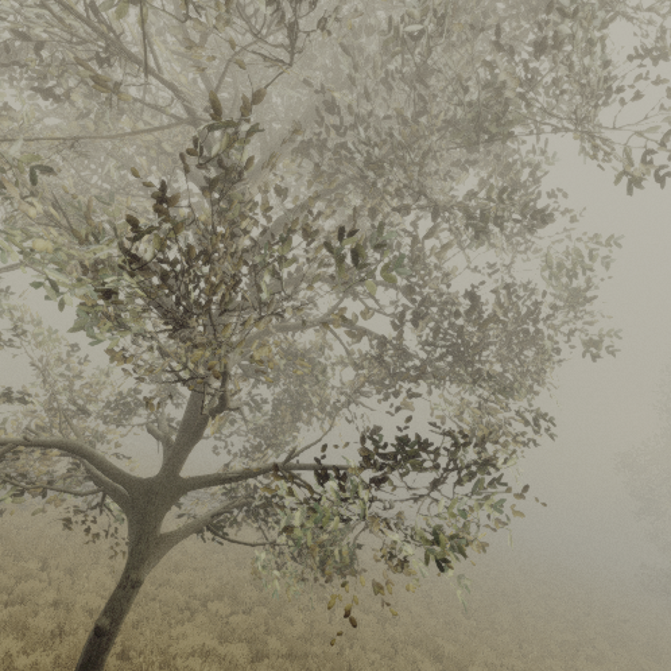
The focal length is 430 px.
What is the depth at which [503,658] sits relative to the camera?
541 inches

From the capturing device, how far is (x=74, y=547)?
14.1 m

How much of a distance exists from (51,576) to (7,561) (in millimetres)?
1277

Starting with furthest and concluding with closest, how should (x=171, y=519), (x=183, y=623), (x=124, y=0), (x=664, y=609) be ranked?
(x=664, y=609) → (x=171, y=519) → (x=183, y=623) → (x=124, y=0)

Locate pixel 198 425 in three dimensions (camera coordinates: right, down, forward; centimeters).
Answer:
(-246, 160, 793)

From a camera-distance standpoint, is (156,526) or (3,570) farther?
(3,570)

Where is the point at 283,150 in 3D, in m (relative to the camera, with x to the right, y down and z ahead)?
(-1.09, -3.96, 9.04)

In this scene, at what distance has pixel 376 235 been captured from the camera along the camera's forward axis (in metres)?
4.65

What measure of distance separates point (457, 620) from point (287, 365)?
12.6 meters

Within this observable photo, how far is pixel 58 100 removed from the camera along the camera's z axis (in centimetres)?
597

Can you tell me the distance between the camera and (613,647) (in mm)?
18305

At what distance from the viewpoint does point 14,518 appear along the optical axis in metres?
14.9

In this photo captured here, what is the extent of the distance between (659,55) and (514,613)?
858 inches

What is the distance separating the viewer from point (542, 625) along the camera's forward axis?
18.0 metres

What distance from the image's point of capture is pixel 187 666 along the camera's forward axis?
9.36m

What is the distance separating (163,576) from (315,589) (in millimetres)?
5225

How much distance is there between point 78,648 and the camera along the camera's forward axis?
8.51m

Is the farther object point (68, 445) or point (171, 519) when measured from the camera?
point (171, 519)

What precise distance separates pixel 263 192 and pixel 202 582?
41.7 feet

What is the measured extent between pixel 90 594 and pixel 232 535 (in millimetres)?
9056

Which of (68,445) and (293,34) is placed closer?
(293,34)

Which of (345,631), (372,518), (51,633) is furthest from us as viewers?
(345,631)
